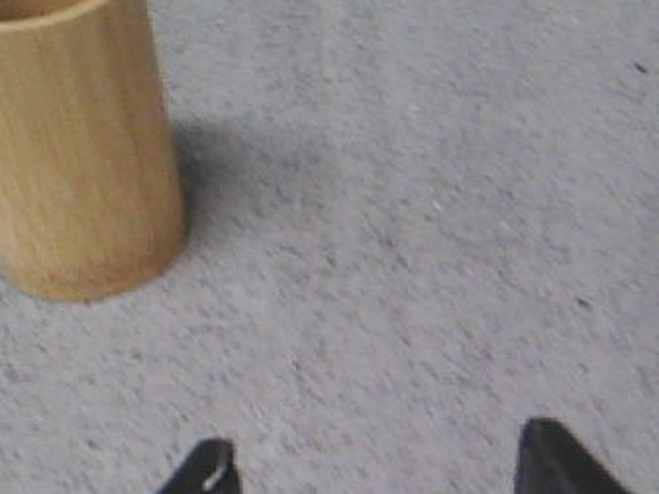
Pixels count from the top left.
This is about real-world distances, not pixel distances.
distance the spot at <481, 455> to the spot at <28, 255>	18.3 centimeters
the spot at <346, 242> depth (from camera)	41.1 centimeters
camera depth of the spot at <226, 367>	36.4 centimeters
